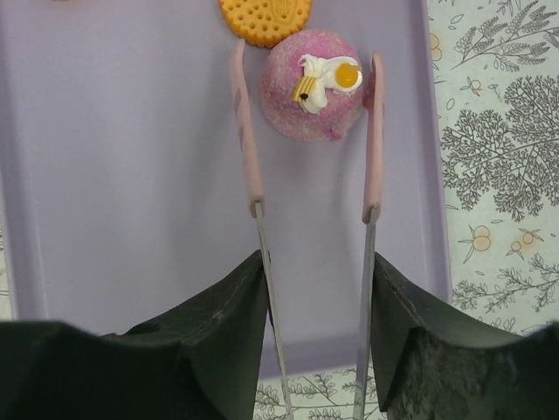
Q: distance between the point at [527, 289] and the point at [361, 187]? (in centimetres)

About 12.0 centimetres, straight-line.

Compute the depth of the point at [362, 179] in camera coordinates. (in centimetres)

Somewhere near 20.8 centimetres.

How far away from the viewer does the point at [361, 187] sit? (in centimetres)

It's about 20.8 centimetres away.

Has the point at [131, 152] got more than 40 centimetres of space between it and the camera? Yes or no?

no

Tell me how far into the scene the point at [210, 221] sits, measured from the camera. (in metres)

It's roughly 0.206 metres from the lens.

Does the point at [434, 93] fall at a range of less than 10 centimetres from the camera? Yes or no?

no

